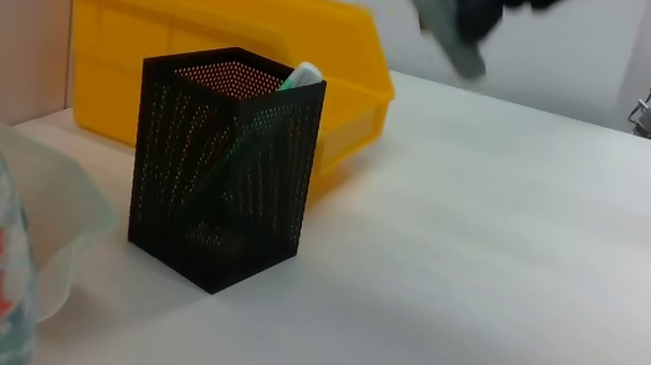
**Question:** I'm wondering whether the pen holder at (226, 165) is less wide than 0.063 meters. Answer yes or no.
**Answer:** No.

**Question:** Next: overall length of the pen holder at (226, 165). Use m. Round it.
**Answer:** I'd guess 0.14 meters.

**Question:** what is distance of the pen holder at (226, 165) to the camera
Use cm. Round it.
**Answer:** 37 centimeters from the camera.

